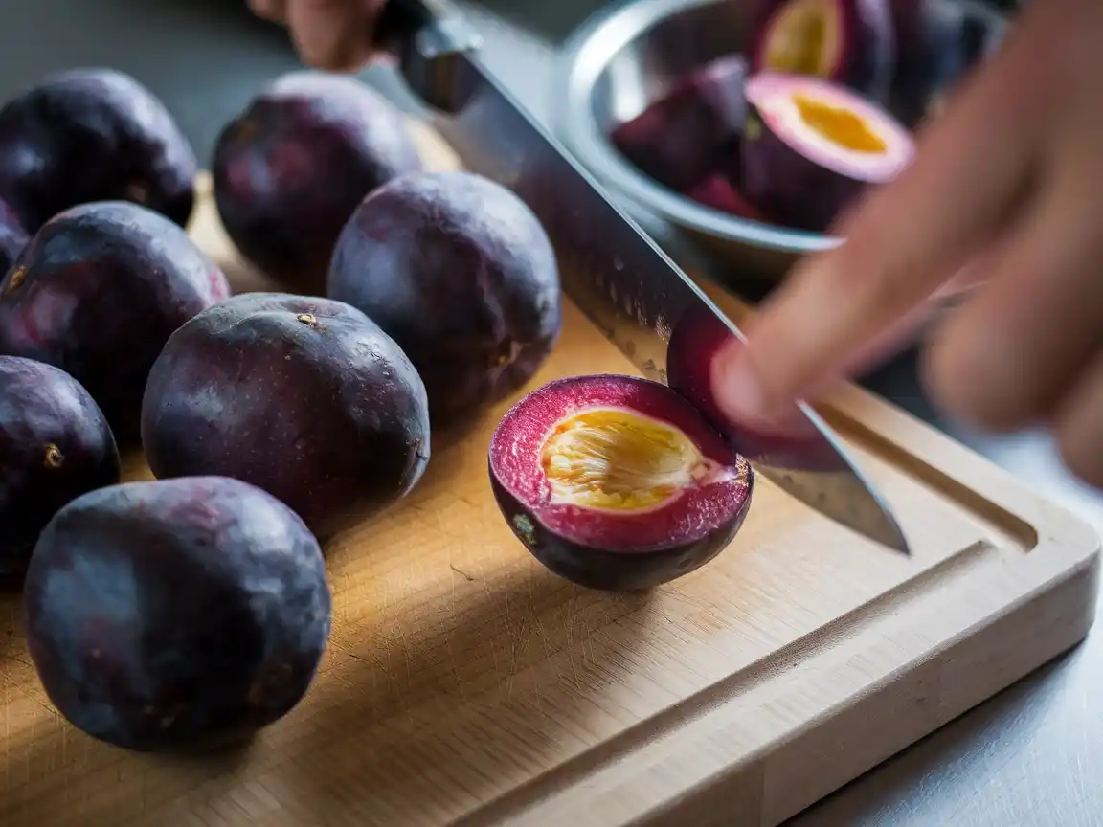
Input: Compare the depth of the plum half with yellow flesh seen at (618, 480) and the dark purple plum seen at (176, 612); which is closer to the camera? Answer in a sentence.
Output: The dark purple plum is closer to the camera.
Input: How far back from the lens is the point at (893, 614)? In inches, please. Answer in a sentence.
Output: It's about 14.1 inches away.
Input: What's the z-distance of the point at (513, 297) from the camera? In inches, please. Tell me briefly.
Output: Roughly 15.5 inches.
